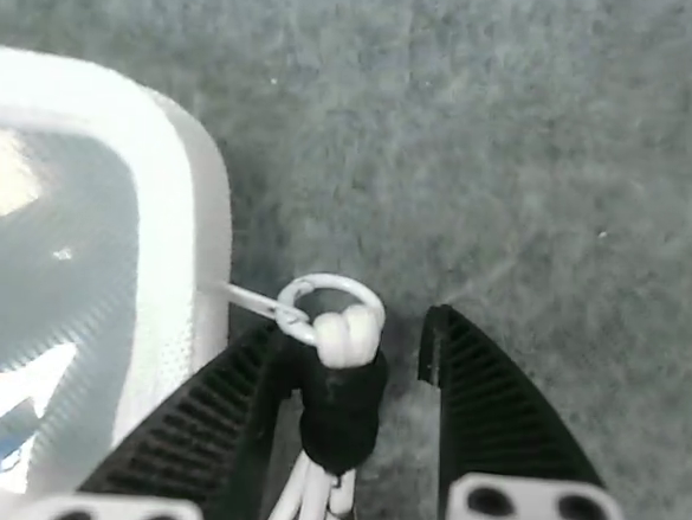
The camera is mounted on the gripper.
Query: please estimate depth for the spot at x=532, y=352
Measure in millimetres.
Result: Around 124 millimetres.
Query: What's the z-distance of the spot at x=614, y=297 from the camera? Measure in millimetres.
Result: Roughly 120 millimetres.
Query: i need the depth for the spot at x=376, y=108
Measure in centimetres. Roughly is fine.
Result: 11 centimetres from the camera.
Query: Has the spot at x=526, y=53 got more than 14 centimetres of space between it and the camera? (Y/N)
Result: N.
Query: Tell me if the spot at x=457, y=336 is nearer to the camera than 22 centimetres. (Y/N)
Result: Y.
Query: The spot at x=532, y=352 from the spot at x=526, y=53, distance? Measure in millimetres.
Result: Close to 65 millimetres.
